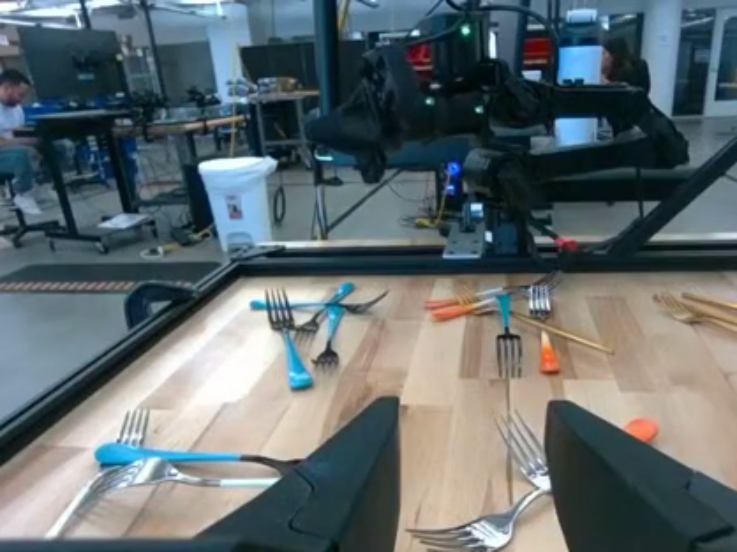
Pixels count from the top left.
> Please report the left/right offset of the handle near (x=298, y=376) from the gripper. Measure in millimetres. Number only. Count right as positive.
-119
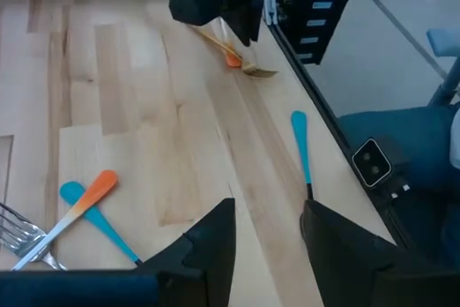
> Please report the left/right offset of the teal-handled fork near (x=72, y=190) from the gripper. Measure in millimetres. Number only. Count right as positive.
-180
